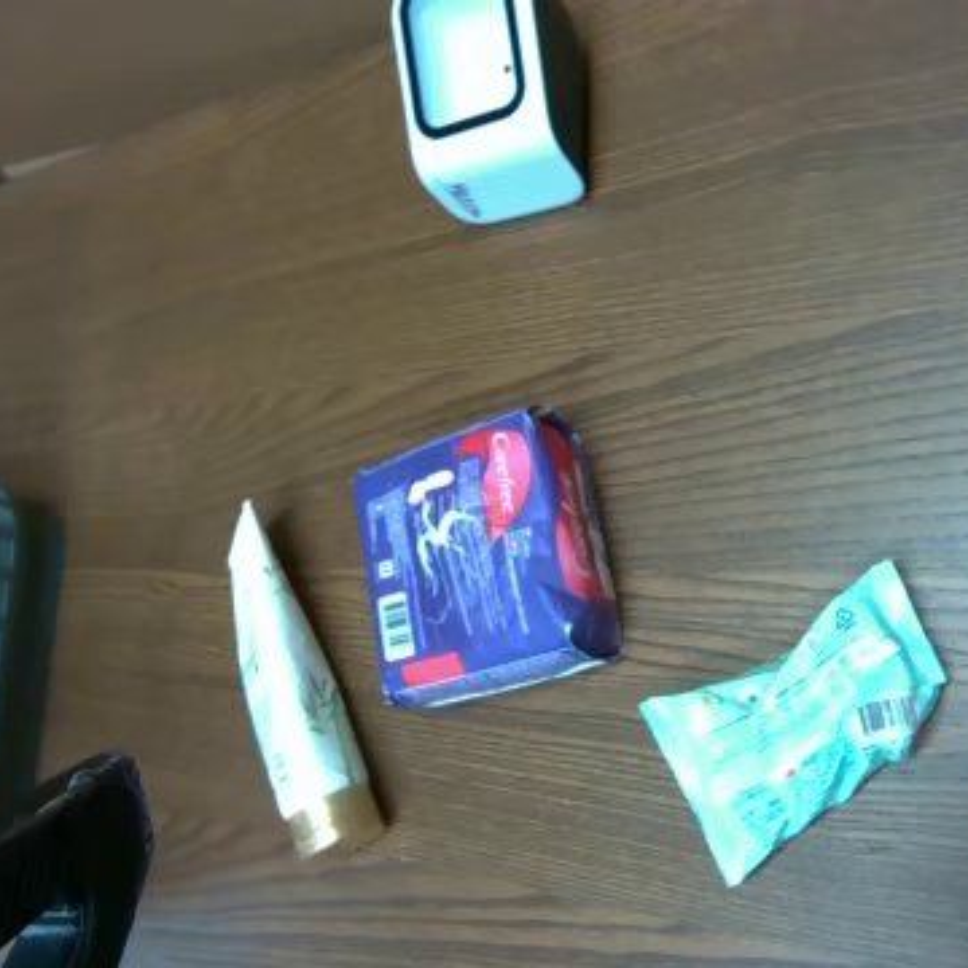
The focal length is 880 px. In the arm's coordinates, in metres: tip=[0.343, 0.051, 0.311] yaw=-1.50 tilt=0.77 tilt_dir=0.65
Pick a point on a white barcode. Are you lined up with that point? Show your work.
White barcode: at (391, 606)
Going straight down, the gripper lands at: (913, 689)
Error right in the picture ≈ -0.247 m
Error up in the picture ≈ 0.037 m
Picture right, in the arm's axes = (cos(yaw), sin(yaw)) = (cos(-1.50), sin(-1.50)) = (0.071, -0.997)
Picture up, in the arm's axes = (-sin(yaw), cos(yaw)) = (0.997, 0.071)
Move = error right * picture right + error up * picture up = -0.247 * (0.071, -0.997) + 0.037 * (0.997, 0.071) = (0.019, 0.249) m
Target = tip + move = (0.343, 0.051) + (0.019, 0.249) = (0.362, 0.300) m
Distance to move = sqrt(0.019^2 + 0.249^2) = 0.250 m
Lined up (within 0.02 m)? 0.250 >= 0.02, so no
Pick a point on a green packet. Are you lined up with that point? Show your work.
Green packet: at (778, 738)
Going straight down, the gripper lands at: (913, 689)
Error right in the picture ≈ -0.055 m
Error up in the picture ≈ -0.021 m
Picture right, in the arm's axes = (cos(yaw), sin(yaw)) = (cos(-1.50), sin(-1.50)) = (0.071, -0.997)
Picture up, in the arm's axes = (-sin(yaw), cos(yaw)) = (0.997, 0.071)
Move = error right * picture right + error up * picture up = -0.055 * (0.071, -0.997) + (-0.021) * (0.997, 0.071) = (-0.025, 0.053) m
Target = tip + move = (0.343, 0.051) + (-0.025, 0.053) = (0.318, 0.104) m
Distance to move = sqrt((-0.025)^2 + 0.053^2) = 0.059 m
Lined up (within 0.02 m)? 0.059 >= 0.02, so no
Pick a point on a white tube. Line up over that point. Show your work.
White tube: at (313, 762)
Going straight down, the gripper lands at: (913, 689)
Error right in the picture ≈ -0.309 m
Error up in the picture ≈ -0.046 m
Picture right, in the arm's axes = (cos(yaw), sin(yaw)) = (cos(-1.50), sin(-1.50)) = (0.071, -0.997)
Picture up, in the arm's axes = (-sin(yaw), cos(yaw)) = (0.997, 0.071)
Move = error right * picture right + error up * picture up = -0.309 * (0.071, -0.997) + (-0.046) * (0.997, 0.071) = (-0.068, 0.305) m
Target = tip + move = (0.343, 0.051) + (-0.068, 0.305) = (0.275, 0.356) m
Distance to move = sqrt((-0.068)^2 + 0.305^2) = 0.312 m
Already lined up (within 0.02 m)? 0.312 >= 0.02, so no
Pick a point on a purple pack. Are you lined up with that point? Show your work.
Purple pack: at (493, 590)
Going straight down, the gripper lands at: (913, 689)
Error right in the picture ≈ -0.181 m
Error up in the picture ≈ 0.043 m
Picture right, in the arm's axes = (cos(yaw), sin(yaw)) = (cos(-1.50), sin(-1.50)) = (0.071, -0.997)
Picture up, in the arm's axes = (-sin(yaw), cos(yaw)) = (0.997, 0.071)
Move = error right * picture right + error up * picture up = -0.181 * (0.071, -0.997) + 0.043 * (0.997, 0.071) = (0.030, 0.184) m
Target = tip + move = (0.343, 0.051) + (0.030, 0.184) = (0.373, 0.235) m
Distance to move = sqrt(0.030^2 + 0.184^2) = 0.186 m
Lined up (within 0.02 m)? 0.186 >= 0.02, so no
